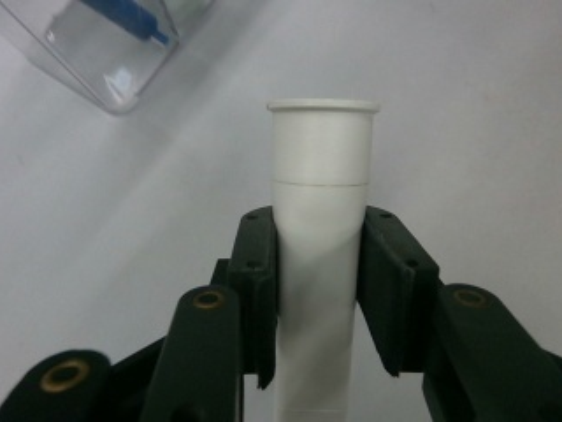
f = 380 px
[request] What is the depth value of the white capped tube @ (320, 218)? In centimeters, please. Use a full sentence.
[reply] The white capped tube @ (320, 218) appears at a camera distance of 7.4 centimeters.
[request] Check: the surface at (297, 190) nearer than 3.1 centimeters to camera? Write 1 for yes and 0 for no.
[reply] 0
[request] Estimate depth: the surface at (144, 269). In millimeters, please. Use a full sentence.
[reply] The z-distance from the camera to the surface at (144, 269) is 150 millimeters.
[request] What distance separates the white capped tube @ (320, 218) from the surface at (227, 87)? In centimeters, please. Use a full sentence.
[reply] The real-world distance between the white capped tube @ (320, 218) and the surface at (227, 87) is approximately 11.2 centimeters.
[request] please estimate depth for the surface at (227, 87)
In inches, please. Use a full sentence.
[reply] The distance from the camera to the surface at (227, 87) is 6.6 inches.
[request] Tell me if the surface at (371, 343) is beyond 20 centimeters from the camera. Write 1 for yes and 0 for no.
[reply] 0
